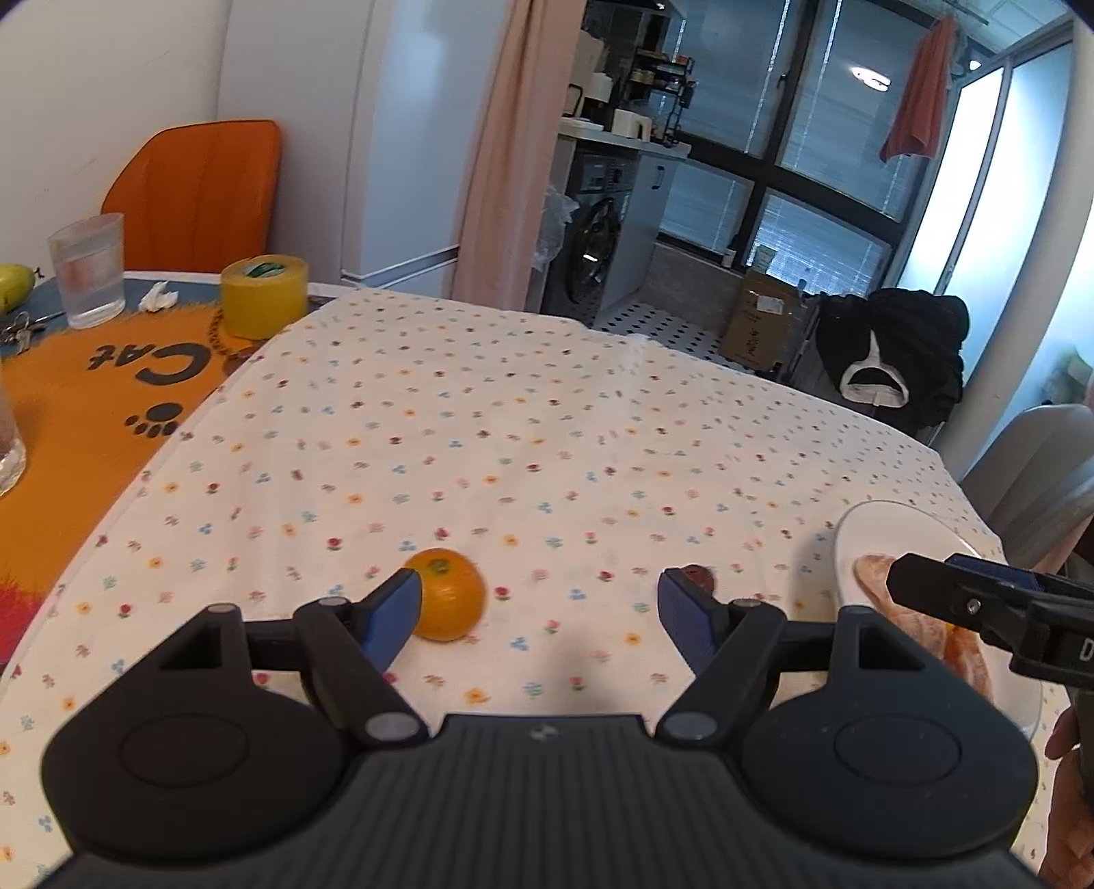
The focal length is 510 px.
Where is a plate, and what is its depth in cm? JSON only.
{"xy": [875, 526], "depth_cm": 29.2}
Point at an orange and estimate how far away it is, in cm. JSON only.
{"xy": [453, 591], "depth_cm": 19.9}
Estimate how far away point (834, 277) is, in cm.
231.5
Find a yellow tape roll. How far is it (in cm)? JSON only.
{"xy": [264, 291], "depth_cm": 35.3}
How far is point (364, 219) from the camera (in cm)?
80.0
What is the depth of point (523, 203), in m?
1.12
